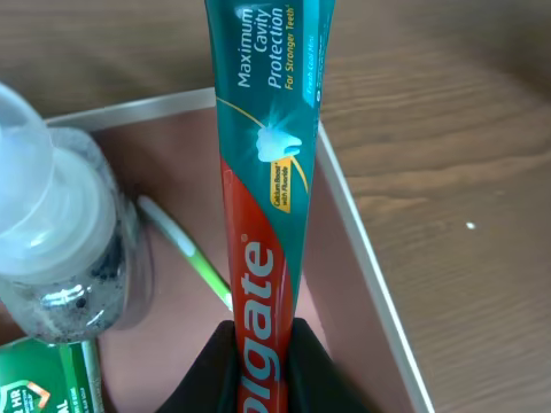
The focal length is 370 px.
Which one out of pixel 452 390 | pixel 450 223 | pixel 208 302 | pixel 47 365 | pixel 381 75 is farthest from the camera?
pixel 381 75

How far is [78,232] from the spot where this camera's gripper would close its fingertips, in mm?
57

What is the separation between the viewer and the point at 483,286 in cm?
27.2

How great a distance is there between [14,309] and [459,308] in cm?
26.1

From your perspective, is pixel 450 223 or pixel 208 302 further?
pixel 450 223

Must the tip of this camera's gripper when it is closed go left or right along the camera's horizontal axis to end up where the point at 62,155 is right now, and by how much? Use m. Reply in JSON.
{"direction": "left", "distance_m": 0.056}

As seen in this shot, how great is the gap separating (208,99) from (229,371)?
0.422 feet

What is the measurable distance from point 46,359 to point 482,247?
287 millimetres

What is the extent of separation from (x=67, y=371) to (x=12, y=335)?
5.0 cm

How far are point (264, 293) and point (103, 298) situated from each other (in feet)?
0.260

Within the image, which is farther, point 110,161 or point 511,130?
point 511,130

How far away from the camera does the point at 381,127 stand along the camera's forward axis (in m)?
0.289

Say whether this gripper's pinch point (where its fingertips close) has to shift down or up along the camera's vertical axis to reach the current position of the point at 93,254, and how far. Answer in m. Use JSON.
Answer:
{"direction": "up", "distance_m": 0.019}

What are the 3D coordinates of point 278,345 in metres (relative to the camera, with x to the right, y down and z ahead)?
(0.000, 0.028, 0.074)

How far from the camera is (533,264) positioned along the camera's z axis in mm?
286

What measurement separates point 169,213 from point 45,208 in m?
0.140

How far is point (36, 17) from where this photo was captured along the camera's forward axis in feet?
0.820

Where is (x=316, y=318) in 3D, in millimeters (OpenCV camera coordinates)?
(26, 71, 239)

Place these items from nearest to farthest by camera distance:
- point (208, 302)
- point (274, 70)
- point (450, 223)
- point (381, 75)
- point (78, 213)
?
point (274, 70) → point (78, 213) → point (208, 302) → point (450, 223) → point (381, 75)

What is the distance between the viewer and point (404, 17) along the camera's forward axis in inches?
12.82

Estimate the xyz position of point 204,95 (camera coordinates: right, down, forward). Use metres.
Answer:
(-0.032, -0.050, 0.168)

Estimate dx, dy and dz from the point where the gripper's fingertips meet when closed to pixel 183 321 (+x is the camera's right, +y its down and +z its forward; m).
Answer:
(-0.049, 0.034, 0.123)

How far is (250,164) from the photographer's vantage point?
0.064 meters

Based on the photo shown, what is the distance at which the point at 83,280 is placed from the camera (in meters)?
0.117

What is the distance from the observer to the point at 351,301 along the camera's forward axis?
0.604ft

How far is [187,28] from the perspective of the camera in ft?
0.903

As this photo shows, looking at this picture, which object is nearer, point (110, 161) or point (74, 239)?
point (74, 239)
